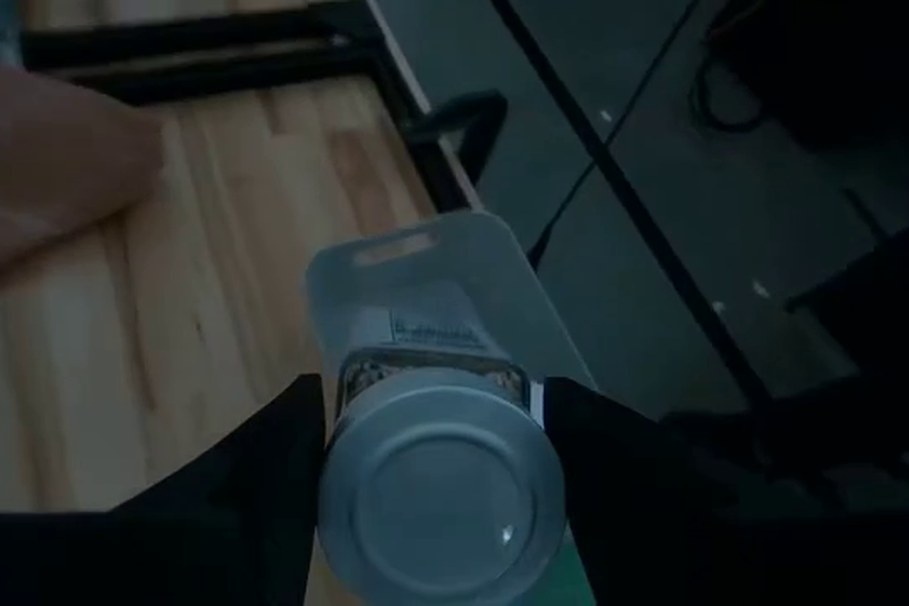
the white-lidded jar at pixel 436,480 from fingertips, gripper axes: Left: 0.3 cm, down: 0.3 cm, back: 2.1 cm.
